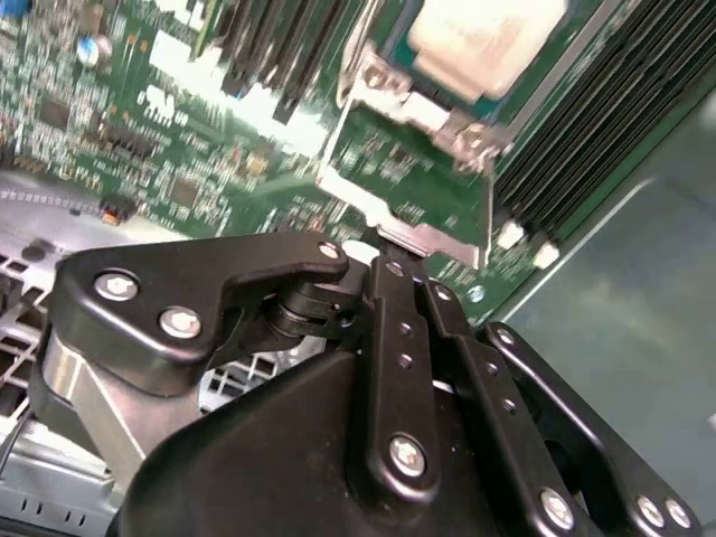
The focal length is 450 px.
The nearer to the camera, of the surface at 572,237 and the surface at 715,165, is the surface at 715,165.
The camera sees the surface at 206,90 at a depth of 17.4 centimeters.
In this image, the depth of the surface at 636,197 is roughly 18.2 centimeters.
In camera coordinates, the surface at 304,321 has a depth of 11.3 centimeters.
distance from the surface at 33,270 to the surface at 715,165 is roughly 30.7 centimeters
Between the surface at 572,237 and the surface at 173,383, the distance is 18.8 centimeters.
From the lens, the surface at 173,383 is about 7.0 centimeters away.
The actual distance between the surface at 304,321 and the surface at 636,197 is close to 15.3 centimeters.
